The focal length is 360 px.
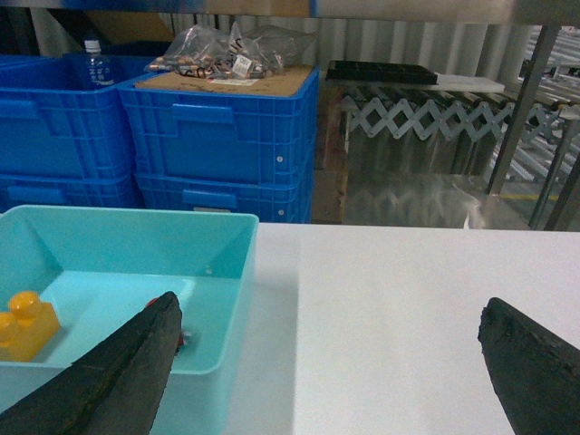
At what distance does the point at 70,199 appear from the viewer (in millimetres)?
684

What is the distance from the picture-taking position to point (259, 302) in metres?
0.47

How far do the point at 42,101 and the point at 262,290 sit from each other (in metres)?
0.48

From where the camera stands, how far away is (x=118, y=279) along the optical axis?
49.1 centimetres

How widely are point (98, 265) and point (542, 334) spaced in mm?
527

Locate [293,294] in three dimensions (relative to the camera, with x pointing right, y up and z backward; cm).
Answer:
(0.0, -8.9, -48.3)

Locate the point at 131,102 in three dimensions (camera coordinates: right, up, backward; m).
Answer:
(-0.276, 0.214, -0.622)

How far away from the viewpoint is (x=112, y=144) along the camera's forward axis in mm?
643

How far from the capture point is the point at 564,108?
1.50 meters

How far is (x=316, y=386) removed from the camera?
0.37 metres

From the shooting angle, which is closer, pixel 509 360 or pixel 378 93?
pixel 509 360

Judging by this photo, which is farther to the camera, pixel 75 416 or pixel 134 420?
pixel 134 420

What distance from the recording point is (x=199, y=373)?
255 mm

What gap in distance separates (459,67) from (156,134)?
1.95m

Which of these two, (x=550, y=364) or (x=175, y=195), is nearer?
(x=550, y=364)

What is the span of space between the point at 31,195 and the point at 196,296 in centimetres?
43.8

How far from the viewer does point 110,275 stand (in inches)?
19.69

